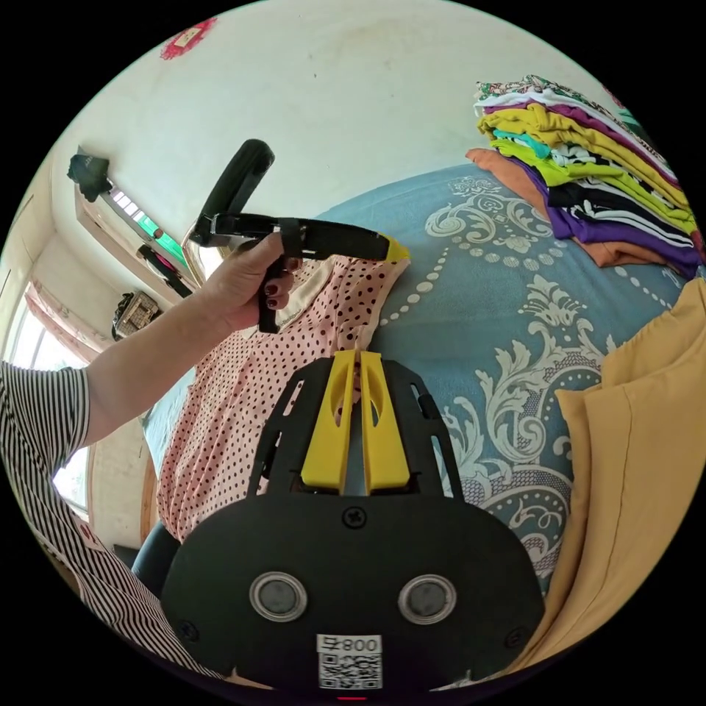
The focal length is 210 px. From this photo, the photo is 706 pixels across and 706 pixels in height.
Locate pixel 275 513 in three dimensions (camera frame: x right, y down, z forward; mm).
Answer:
(-21, 41, 43)

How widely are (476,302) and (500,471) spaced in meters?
0.157

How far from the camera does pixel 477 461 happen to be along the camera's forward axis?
0.125 metres

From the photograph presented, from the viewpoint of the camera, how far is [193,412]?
40.5cm

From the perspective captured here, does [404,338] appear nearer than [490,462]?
No

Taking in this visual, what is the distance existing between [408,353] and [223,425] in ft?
1.024

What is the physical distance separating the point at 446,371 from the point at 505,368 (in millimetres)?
51

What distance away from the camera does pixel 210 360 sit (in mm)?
467

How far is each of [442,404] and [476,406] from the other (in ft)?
0.092

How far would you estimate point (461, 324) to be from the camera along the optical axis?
0.605 feet

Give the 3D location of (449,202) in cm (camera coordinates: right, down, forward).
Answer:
(17.4, -28.8, 29.3)

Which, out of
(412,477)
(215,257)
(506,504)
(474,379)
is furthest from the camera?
(215,257)

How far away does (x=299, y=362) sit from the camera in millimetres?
277

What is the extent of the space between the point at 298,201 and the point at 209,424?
734mm

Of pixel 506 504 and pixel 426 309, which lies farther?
pixel 426 309

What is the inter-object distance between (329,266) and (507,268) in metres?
0.269

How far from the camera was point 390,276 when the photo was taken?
0.245 meters

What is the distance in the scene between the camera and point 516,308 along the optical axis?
0.159 m

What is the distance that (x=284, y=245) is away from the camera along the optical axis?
0.146 meters

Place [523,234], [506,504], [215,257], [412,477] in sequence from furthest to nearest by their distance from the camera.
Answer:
[215,257]
[523,234]
[506,504]
[412,477]

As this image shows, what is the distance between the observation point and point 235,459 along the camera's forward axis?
0.249 meters

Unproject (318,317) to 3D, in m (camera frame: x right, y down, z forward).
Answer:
(-0.056, -0.063, 0.306)

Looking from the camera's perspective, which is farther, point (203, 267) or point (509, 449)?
point (203, 267)
